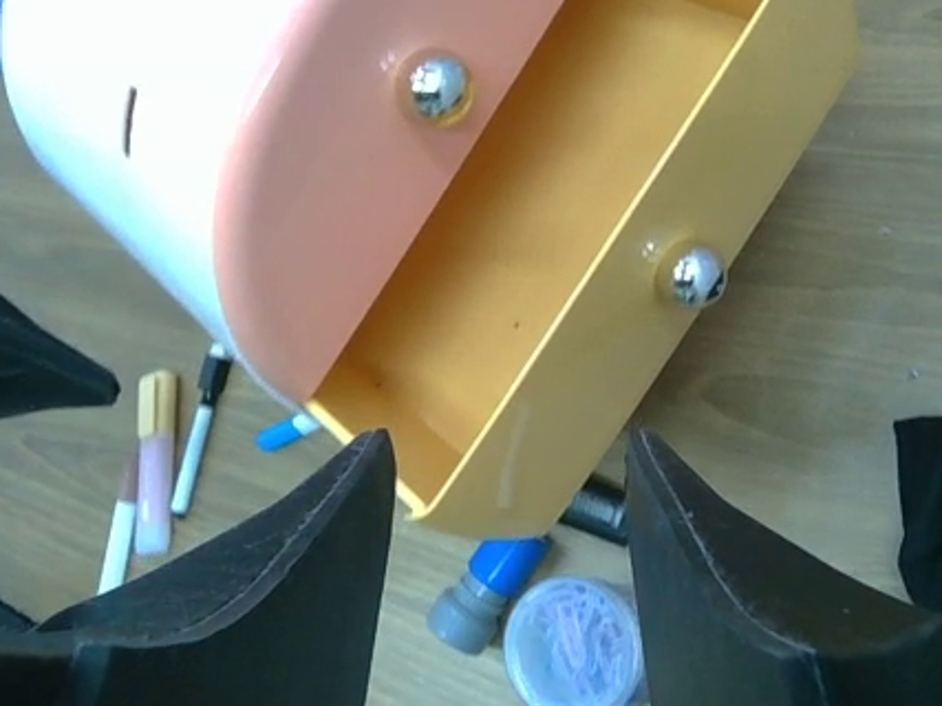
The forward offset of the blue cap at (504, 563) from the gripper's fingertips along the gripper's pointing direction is 0.099 m.
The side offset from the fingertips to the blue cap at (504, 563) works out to 0.011 m left.
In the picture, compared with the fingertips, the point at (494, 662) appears lower.
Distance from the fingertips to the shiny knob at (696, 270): 0.143 m.
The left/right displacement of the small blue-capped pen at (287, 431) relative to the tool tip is 0.143 m left.
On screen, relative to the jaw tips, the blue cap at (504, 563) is lower.
